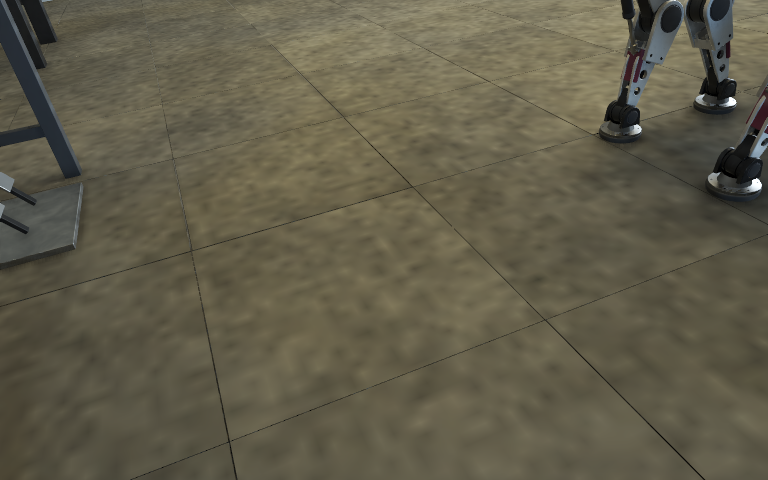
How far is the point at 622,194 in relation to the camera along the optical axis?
114.8 cm

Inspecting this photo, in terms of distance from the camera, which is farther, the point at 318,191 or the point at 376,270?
the point at 318,191

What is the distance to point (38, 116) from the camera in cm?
138.3

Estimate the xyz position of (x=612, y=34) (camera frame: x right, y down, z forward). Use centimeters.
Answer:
(85.8, -77.2, 207.1)

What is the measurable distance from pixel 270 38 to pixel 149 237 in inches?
64.14

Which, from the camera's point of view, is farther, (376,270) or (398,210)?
(398,210)

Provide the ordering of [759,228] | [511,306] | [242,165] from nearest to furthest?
[511,306] → [759,228] → [242,165]

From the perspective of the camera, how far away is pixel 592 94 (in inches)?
63.32

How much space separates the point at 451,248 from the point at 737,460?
1.806 feet

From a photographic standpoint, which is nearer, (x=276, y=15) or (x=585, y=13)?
(x=585, y=13)

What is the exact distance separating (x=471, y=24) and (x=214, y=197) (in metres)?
1.571

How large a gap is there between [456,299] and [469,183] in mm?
399

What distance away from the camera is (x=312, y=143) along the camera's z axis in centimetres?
151.6

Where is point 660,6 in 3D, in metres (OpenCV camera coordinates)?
(0.612, -0.517, 1.221)

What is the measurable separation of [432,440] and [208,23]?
2819 mm

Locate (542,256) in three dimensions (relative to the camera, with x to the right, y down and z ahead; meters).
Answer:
(0.288, 0.030, 1.002)

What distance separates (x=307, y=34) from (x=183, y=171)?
133.4 centimetres

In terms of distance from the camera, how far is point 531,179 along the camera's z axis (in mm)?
1236

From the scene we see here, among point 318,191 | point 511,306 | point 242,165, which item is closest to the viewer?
point 511,306

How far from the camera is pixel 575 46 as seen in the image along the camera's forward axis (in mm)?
1995

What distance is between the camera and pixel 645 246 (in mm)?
997

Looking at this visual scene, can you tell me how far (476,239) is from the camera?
1.066 meters

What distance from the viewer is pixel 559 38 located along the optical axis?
2.095m
